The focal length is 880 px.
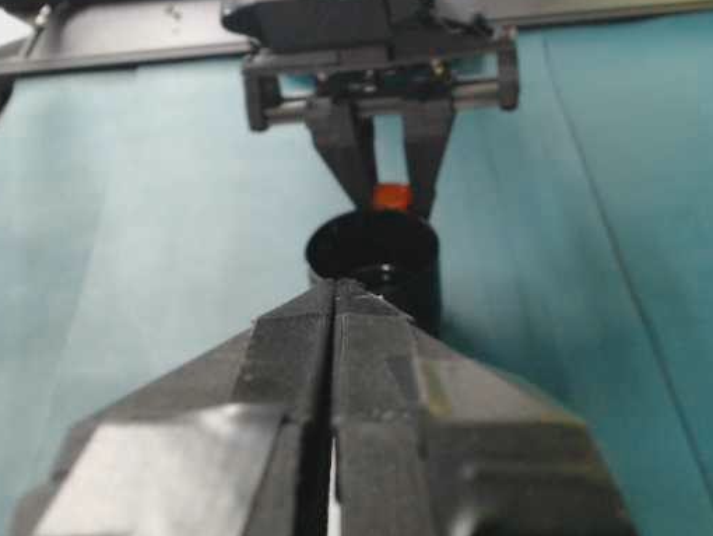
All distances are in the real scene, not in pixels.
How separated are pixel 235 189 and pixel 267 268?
101mm

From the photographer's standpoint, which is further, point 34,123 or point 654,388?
point 34,123

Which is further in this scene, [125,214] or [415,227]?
[125,214]

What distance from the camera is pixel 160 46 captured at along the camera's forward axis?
85.6 cm

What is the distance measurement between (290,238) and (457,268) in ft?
0.385

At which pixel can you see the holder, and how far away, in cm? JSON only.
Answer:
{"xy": [373, 263], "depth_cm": 49.4}

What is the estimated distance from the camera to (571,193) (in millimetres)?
605

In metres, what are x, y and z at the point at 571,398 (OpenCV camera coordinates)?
(0.114, 0.069, 0.459)

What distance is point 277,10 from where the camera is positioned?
1.395 ft

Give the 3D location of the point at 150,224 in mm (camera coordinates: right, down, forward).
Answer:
(-145, -31, 624)

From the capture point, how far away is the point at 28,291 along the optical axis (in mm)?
577

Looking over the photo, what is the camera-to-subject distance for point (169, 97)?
2.539 feet

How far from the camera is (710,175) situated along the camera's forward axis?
0.609 meters

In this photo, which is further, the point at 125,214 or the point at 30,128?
the point at 30,128

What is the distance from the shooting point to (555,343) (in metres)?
0.492

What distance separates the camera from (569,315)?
510 millimetres

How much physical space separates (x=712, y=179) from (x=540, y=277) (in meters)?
0.164

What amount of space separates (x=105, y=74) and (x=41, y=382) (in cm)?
40.2
